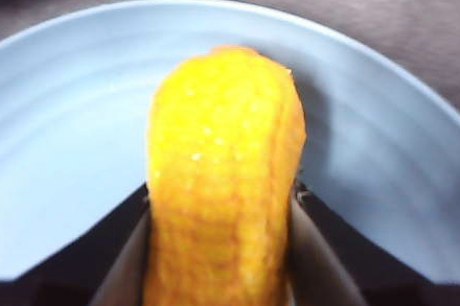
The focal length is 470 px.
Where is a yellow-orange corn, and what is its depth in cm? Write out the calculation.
Pixel: (226, 126)
Edge pixels: (151, 198), (288, 202)
Size in pixels = √((288 − 151)² + (202 − 198)²) = 137 px
Actual size ≈ 3.2 cm
Distance from the camera = focal length × actual size / size in pixels = 470 × 3.2 / 137 = 11.0 cm
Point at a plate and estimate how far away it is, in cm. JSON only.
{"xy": [19, 149], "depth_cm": 14.7}
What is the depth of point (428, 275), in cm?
12.7
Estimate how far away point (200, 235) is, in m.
0.100
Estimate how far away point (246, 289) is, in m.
0.097
